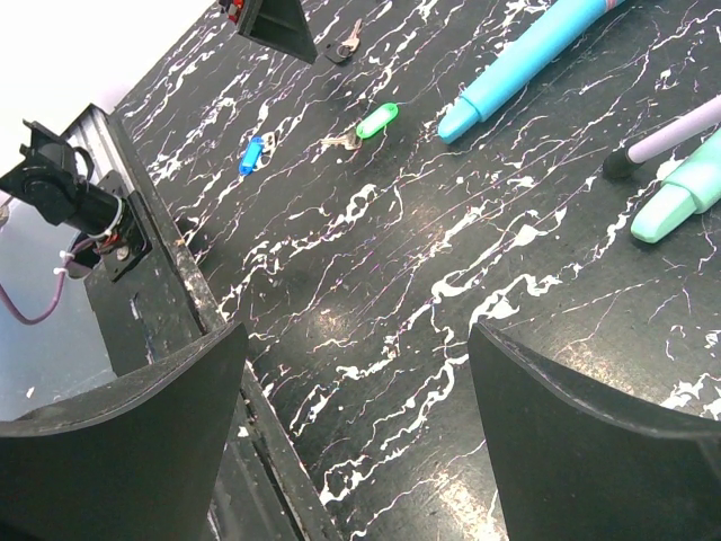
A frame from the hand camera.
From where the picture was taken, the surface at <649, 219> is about 0.285m away.
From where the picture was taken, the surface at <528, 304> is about 0.322m away.
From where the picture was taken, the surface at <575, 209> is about 0.332m away.
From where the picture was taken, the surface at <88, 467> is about 0.064m away.
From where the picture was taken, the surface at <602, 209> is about 0.323m away.
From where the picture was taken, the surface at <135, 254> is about 0.553m away.
